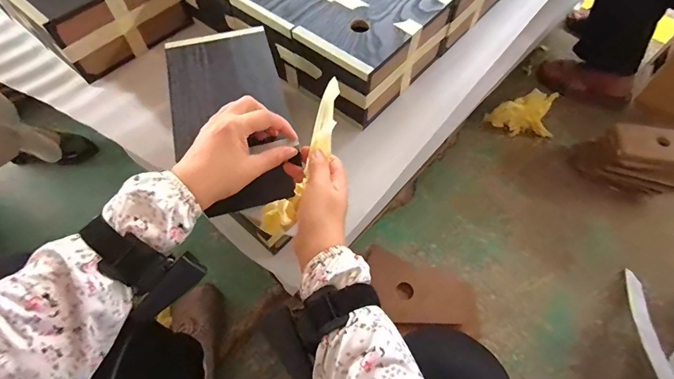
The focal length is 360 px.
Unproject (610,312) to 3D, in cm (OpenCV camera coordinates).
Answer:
(60.3, 27.2, 79.7)

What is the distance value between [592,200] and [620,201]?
0.212ft

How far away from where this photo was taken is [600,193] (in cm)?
92.0

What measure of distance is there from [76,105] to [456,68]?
61.9 cm

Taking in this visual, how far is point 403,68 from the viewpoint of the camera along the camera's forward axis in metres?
0.538

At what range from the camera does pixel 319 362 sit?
11.71 inches

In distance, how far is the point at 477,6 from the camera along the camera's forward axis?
62.8 centimetres

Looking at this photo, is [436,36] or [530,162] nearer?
[436,36]

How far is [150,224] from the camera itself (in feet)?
1.000

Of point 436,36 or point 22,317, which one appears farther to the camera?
point 436,36

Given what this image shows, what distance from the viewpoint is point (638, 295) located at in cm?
76.6

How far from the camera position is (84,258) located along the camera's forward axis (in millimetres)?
283

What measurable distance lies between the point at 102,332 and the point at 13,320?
0.059 meters

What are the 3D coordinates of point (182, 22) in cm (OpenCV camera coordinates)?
(-28.4, -30.7, 66.5)

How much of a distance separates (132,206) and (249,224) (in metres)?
0.212

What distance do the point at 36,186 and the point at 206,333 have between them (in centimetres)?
73.5

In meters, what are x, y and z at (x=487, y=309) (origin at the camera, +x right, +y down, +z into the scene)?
(0.332, 0.264, 0.798)

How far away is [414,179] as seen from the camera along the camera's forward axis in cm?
93.9

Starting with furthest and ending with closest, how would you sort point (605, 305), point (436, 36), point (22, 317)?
point (605, 305), point (436, 36), point (22, 317)

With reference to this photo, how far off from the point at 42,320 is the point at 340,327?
0.725ft

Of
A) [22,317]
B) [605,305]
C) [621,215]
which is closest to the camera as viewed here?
[22,317]

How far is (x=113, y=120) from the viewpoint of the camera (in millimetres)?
546
